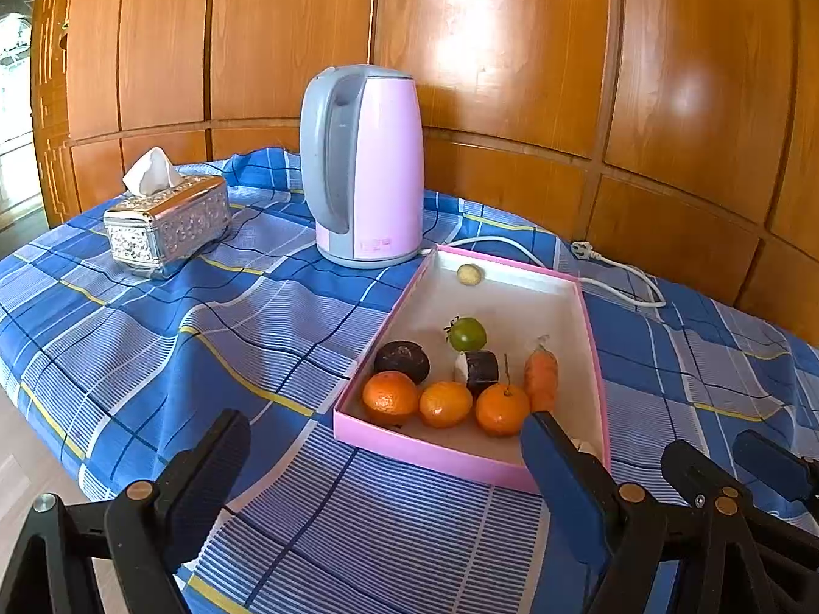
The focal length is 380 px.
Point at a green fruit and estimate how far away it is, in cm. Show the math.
Pixel: (467, 335)
Opposite edges: (447, 335), (485, 332)
Size in the image = sqrt((485 - 447)^2 + (335 - 332)^2) = 38 px
Real size: about 3.4 cm
Depth = focal length * real size / size in the image = 380 * 3.4 / 38 = 34.0 cm
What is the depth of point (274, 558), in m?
0.164
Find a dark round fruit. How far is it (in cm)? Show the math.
Pixel: (406, 357)
Opposite edges: (377, 353), (430, 367)
Size in the image = sqrt((430 - 377)^2 + (367 - 353)^2) = 55 px
Real size: about 4.3 cm
Depth = focal length * real size / size in the image = 380 * 4.3 / 55 = 29.7 cm
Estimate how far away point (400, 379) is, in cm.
25.2
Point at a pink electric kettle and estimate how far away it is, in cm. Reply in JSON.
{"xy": [362, 162], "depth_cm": 38.6}
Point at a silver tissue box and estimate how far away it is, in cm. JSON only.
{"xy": [156, 231], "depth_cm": 39.1}
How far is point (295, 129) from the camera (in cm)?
63.5
